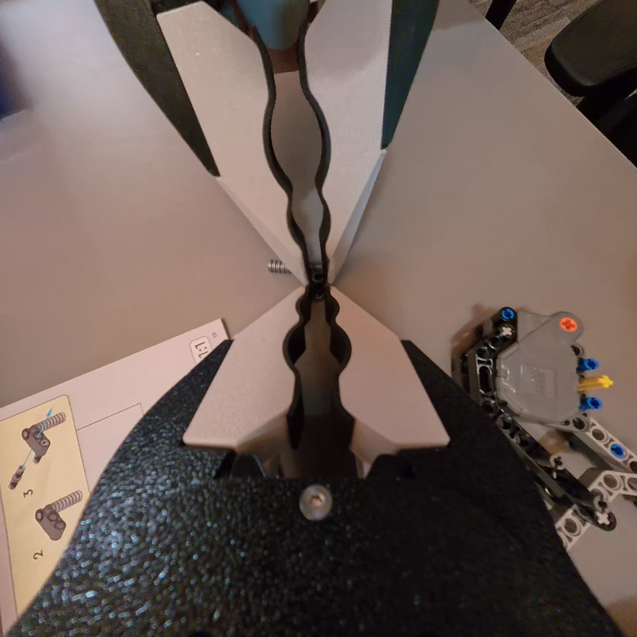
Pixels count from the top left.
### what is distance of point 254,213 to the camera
4.2 inches

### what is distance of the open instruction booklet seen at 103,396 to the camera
5.4 inches

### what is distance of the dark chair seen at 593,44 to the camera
10.0 inches

